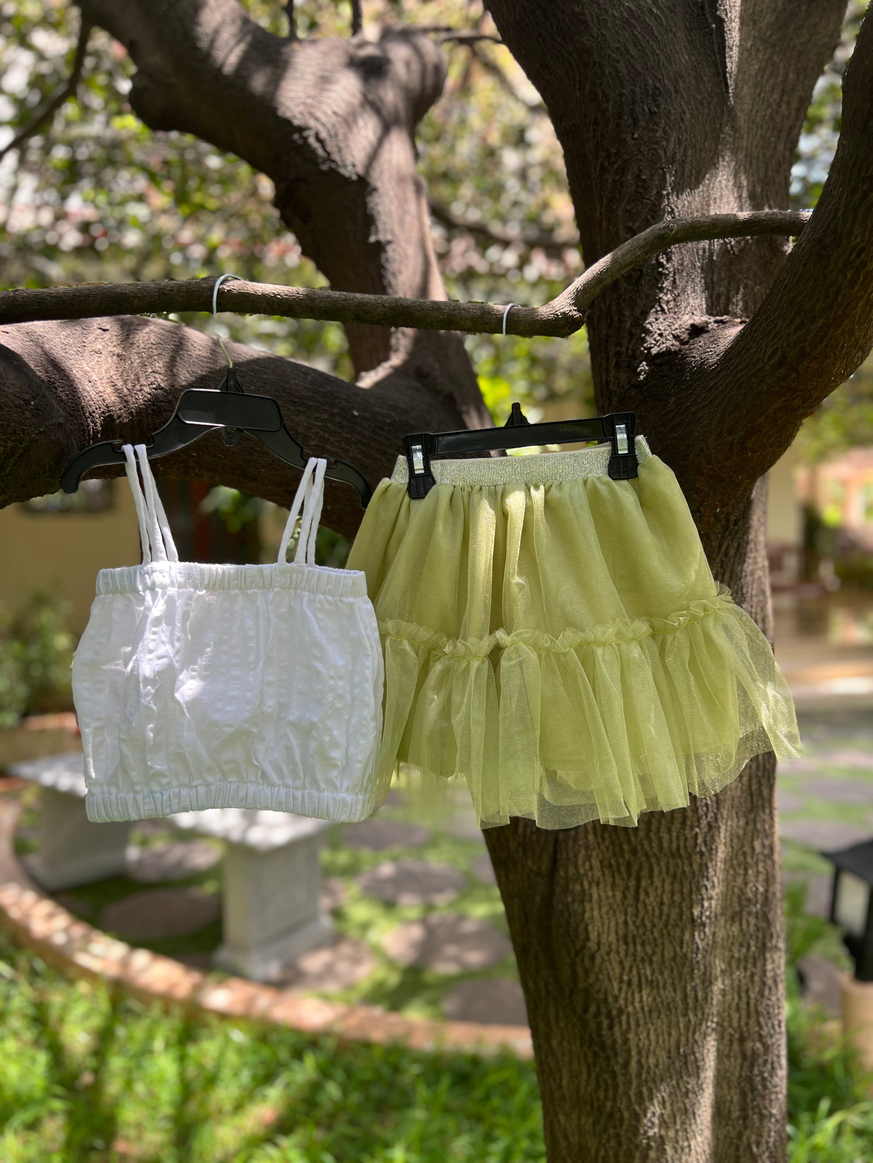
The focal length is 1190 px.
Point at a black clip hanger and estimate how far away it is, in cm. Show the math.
Position in the image: (231, 426)
Edge pixels: (72, 458), (354, 467)
Span in pixels = √((354 − 72)² + (467 − 458)²) = 282 px
Real span ≈ 26.7 cm
Depth = focal length × real span ÷ span in pixels = 1190 × 26.7 ÷ 282 = 112.7 cm
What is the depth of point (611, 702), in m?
1.060
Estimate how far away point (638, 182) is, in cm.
131.4
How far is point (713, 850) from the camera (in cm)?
135.8
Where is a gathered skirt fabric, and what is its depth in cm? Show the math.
Position in the image: (561, 640)
Edge pixels: (366, 518), (785, 758)
Span in pixels = √((785 − 366)² + (758 − 518)²) = 483 px
Real span ≈ 44.3 cm
Depth = focal length × real span ÷ span in pixels = 1190 × 44.3 ÷ 483 = 109.1 cm
